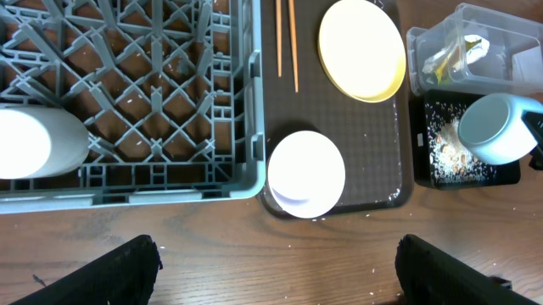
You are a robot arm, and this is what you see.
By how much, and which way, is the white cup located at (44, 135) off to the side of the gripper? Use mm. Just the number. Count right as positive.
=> -191
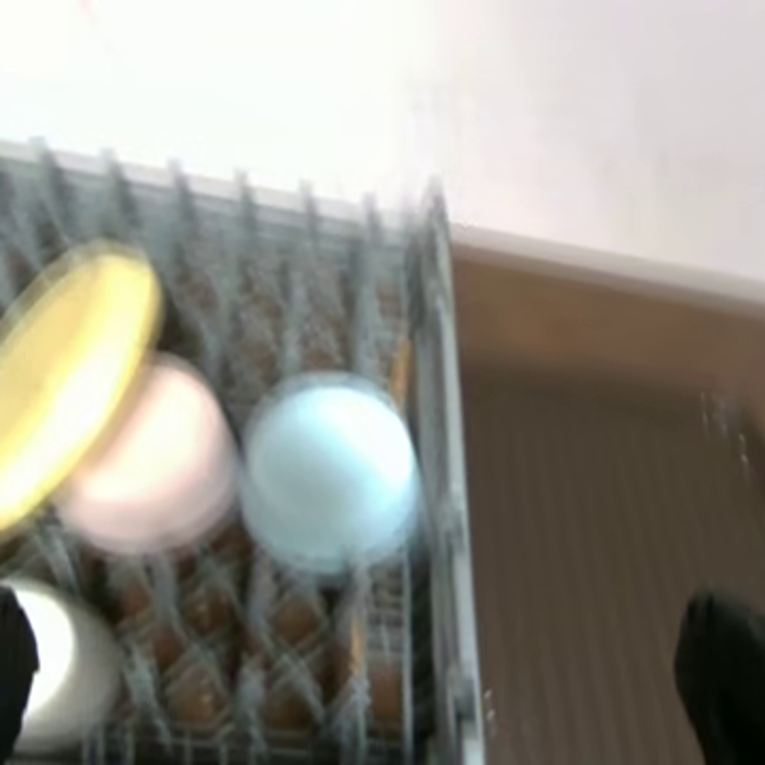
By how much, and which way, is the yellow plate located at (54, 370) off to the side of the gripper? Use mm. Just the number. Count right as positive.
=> -159
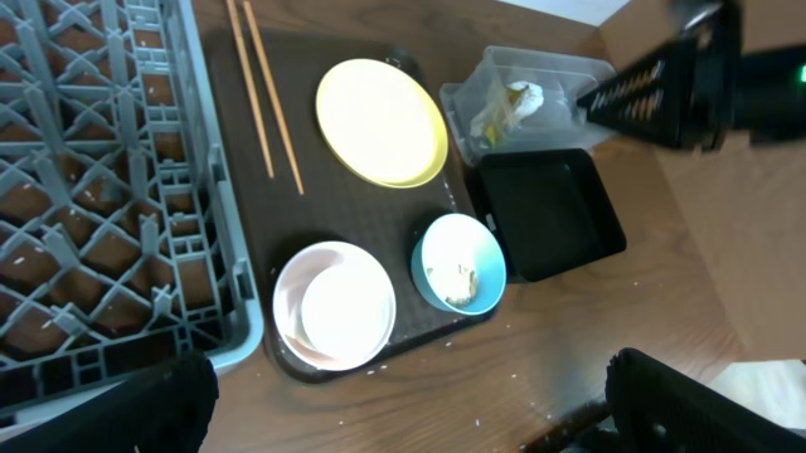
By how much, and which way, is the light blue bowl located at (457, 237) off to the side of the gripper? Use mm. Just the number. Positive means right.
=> 64
